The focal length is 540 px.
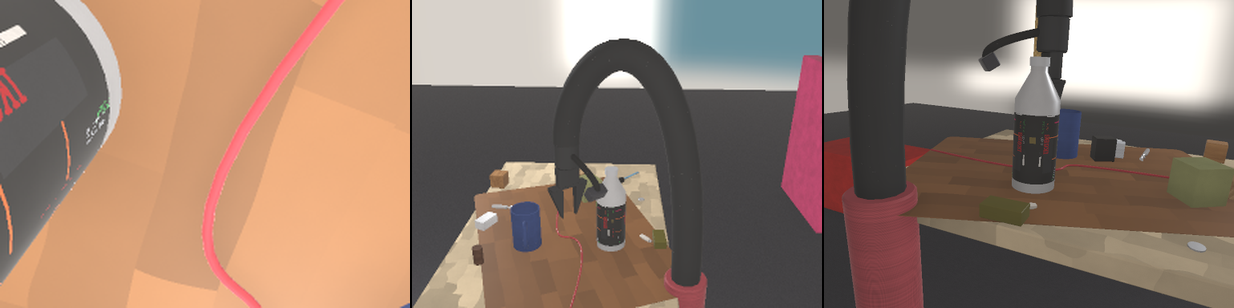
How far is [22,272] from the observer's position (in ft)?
0.76

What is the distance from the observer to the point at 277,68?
0.586 feet

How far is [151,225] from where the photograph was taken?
0.698 ft

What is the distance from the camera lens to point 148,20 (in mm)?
182

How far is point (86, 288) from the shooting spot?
22.9cm

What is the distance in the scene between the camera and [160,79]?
0.619 feet

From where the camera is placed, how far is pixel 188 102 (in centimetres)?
19.1

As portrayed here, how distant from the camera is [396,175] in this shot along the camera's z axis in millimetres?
191
